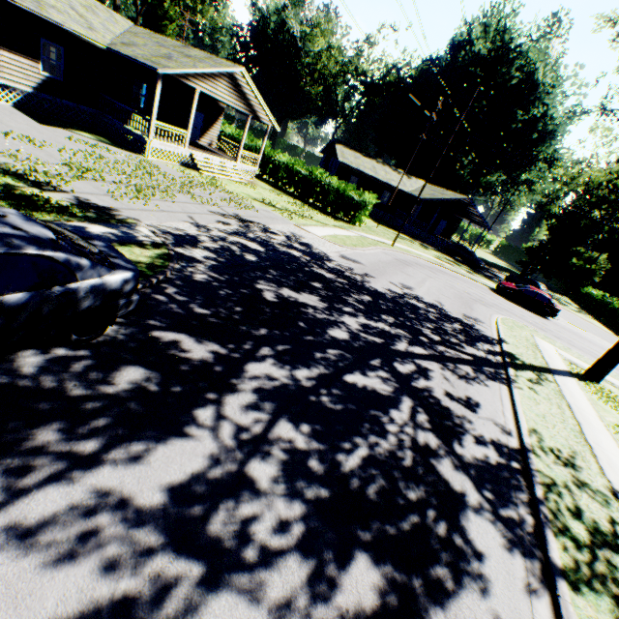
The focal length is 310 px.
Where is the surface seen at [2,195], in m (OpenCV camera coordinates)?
(-7.87, -2.91, 7.93)

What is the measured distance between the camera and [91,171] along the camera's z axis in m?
12.2

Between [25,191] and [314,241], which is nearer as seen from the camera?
[25,191]

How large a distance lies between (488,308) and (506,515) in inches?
673

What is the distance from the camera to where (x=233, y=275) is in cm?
927

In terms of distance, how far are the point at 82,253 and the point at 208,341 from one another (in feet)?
8.45

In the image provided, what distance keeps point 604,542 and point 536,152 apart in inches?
2728

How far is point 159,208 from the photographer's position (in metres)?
11.7

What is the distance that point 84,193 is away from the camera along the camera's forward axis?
10133mm

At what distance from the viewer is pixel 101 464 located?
11.8ft

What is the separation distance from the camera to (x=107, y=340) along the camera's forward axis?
17.2 ft

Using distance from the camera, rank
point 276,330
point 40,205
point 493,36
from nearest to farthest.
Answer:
point 276,330 < point 40,205 < point 493,36

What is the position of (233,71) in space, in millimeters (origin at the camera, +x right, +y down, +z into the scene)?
(-4684, -14708, 19094)

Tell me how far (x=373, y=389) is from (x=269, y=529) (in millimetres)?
3974

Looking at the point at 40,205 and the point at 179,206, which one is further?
the point at 179,206

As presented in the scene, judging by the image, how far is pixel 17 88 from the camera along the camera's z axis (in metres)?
15.9

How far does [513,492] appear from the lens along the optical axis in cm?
599

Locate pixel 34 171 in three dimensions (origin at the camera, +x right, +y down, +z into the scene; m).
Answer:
(-8.93, -4.47, 10.05)

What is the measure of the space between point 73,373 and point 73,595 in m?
2.73

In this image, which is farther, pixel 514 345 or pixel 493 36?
pixel 493 36

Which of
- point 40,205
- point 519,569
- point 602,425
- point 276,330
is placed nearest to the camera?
point 519,569

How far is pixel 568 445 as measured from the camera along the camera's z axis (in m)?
8.23

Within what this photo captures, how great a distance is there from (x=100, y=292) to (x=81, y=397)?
5.09 ft
